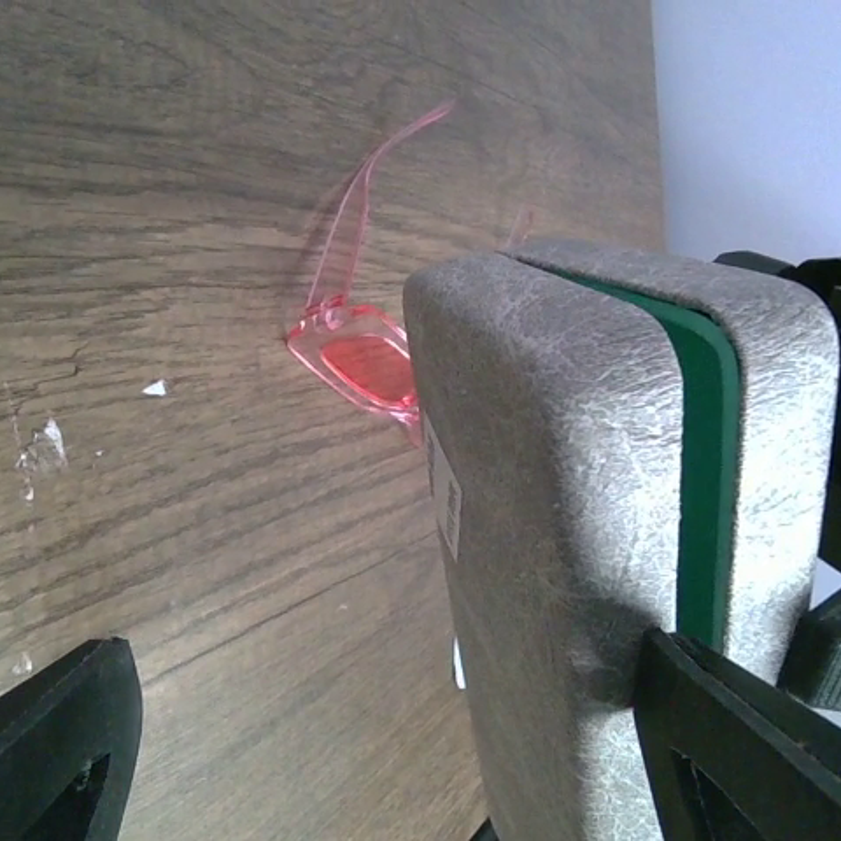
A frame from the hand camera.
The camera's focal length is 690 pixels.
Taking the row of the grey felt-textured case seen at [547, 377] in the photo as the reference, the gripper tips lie below it.
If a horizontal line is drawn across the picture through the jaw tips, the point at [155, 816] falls below it.
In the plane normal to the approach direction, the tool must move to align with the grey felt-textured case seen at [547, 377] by 1.9 centimetres right and 4.2 centimetres up.
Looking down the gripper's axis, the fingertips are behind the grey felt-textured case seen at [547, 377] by 0.6 centimetres.
